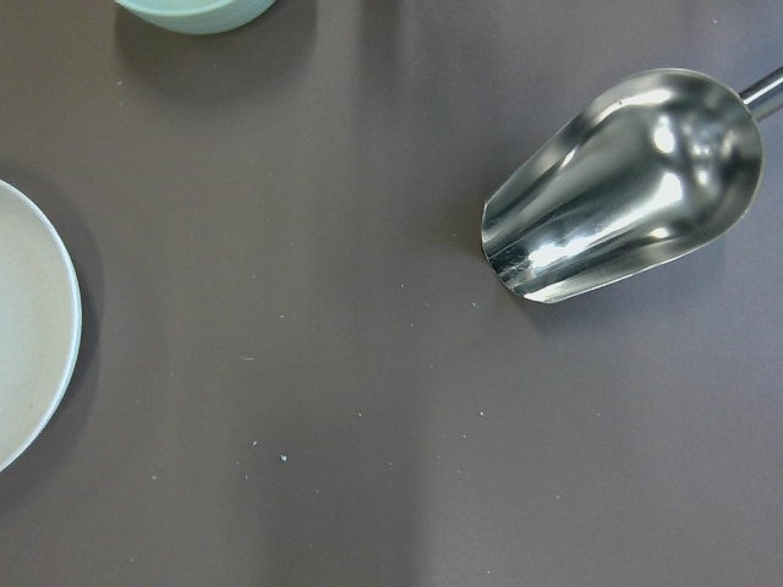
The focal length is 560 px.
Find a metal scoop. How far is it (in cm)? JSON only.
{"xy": [651, 174], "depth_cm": 30.6}
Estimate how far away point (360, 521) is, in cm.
32.5
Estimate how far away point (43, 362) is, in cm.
34.6
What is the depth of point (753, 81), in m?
0.336
